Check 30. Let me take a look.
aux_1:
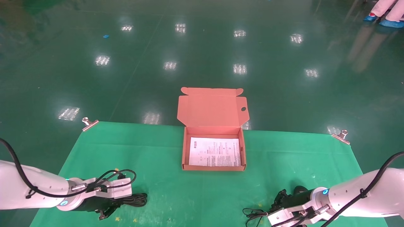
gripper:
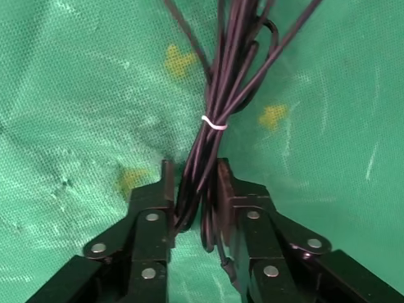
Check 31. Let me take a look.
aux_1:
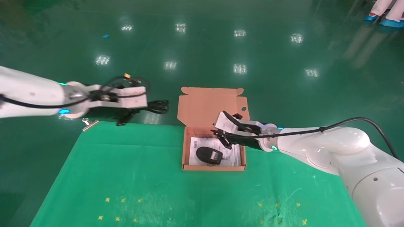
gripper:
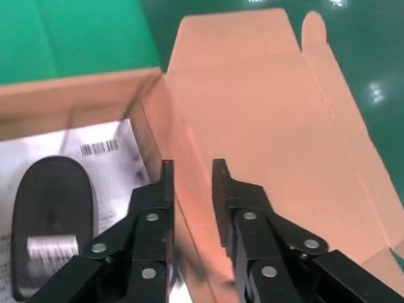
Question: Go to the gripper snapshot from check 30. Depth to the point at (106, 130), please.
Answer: 15.9 cm

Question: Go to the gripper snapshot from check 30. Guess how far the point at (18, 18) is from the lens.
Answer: 13.6 cm

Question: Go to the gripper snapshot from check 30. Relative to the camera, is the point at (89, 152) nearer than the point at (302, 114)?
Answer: Yes

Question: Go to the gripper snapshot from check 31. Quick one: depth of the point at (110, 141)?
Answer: 32.6 cm

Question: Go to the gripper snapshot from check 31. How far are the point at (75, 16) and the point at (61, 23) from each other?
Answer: 1.9 cm

